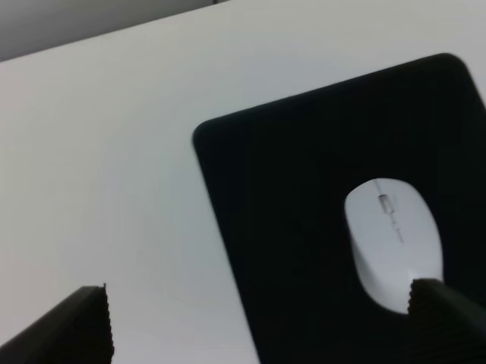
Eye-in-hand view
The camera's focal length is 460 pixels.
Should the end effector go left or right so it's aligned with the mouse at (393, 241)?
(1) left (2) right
(2)
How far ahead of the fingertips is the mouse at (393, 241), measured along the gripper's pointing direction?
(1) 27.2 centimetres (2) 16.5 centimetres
(2)
